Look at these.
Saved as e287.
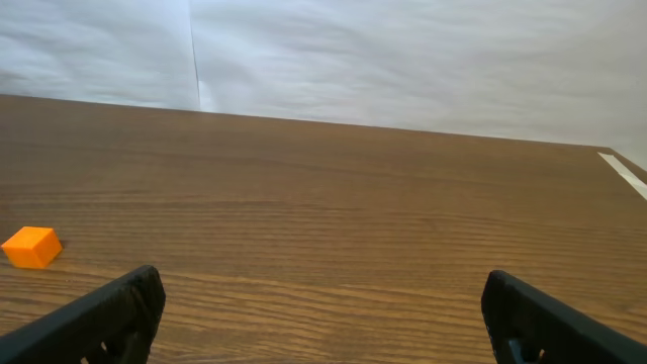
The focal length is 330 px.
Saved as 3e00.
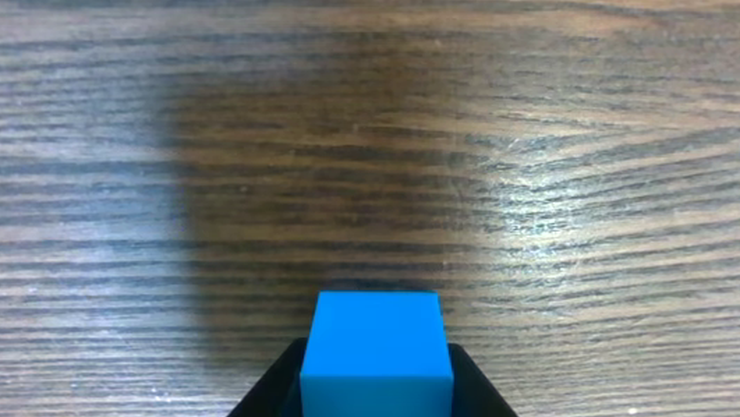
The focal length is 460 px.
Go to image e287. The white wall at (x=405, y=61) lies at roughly 57 cm from the camera.
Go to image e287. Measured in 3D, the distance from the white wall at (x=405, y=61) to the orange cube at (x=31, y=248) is 56 cm.
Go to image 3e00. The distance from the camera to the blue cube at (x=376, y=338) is 8 cm.
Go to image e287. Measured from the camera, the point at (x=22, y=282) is 29 cm away.
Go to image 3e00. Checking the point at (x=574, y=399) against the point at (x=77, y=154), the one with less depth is the point at (x=77, y=154).
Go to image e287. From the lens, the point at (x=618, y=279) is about 35 cm away.
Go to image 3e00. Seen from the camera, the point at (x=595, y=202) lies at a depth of 9 cm.
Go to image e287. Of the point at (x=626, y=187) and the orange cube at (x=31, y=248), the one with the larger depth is the point at (x=626, y=187).
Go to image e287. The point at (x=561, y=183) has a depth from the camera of 52 cm.
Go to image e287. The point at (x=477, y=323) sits 29 cm from the camera.
